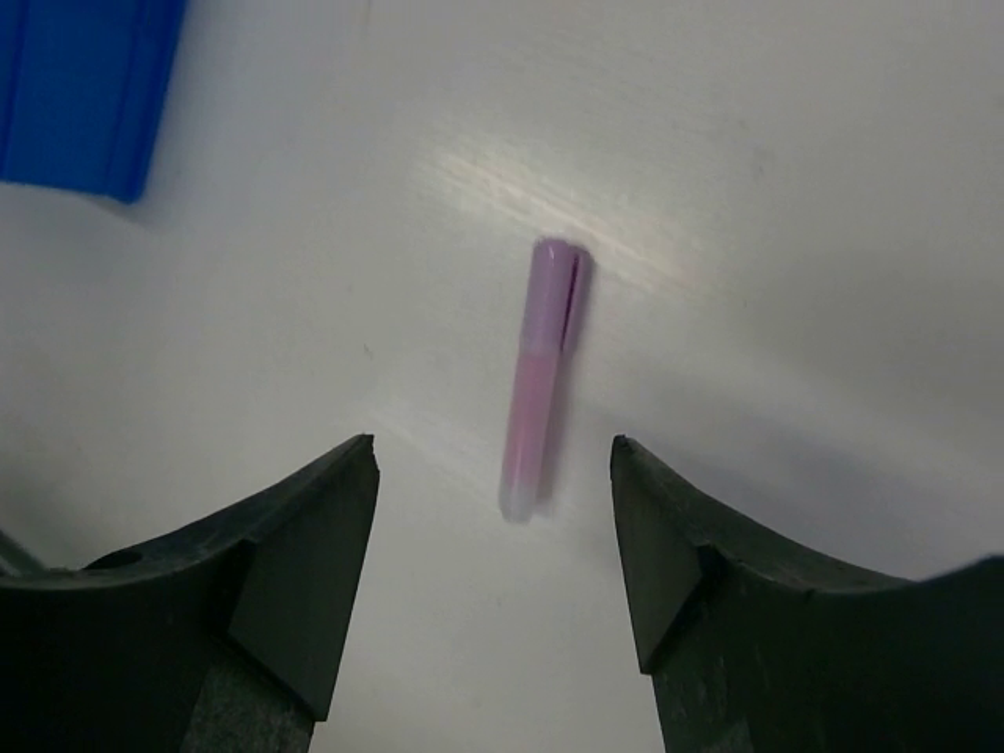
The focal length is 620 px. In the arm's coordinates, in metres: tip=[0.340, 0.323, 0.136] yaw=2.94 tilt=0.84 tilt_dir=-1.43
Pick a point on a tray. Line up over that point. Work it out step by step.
Tray: at (79, 87)
Where the gripper would land: (600, 393)
Gap right in the image ~ -0.224 m
Gap up in the image ~ 0.134 m
Image right, in the arm's axes = (cos(yaw), sin(yaw)) = (cos(2.94), sin(2.94)) = (-0.980, 0.200)
Image up, in the arm's axes = (-sin(yaw), cos(yaw)) = (-0.200, -0.980)
Move = gap right * image right + gap up * image up = -0.224 * (-0.980, 0.200) + 0.134 * (-0.200, -0.980) = (0.193, -0.176) m
Target = tip + move = (0.340, 0.323) + (0.193, -0.176) = (0.533, 0.147) m
Length of the move = sqrt(0.193**2 + (-0.176)**2) = 0.261 m
Lined up before moving (within 0.02 m)? 0.261 >= 0.02, so no
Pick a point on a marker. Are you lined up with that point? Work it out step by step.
Marker: at (542, 374)
Where the gripper would land: (600, 393)
Gap right in the image ~ -0.020 m
Gap up in the image ~ 0.009 m
Image right, in the arm's axes = (cos(yaw), sin(yaw)) = (cos(2.94), sin(2.94)) = (-0.980, 0.200)
Image up, in the arm's axes = (-sin(yaw), cos(yaw)) = (-0.200, -0.980)
Move = gap right * image right + gap up * image up = -0.020 * (-0.980, 0.200) + 0.009 * (-0.200, -0.980) = (0.018, -0.013) m
Target = tip + move = (0.340, 0.323) + (0.018, -0.013) = (0.358, 0.310) m
Length of the move = sqrt(0.018**2 + (-0.013)**2) = 0.022 m
Lined up (within 0.02 m)? 0.022 >= 0.02, so no
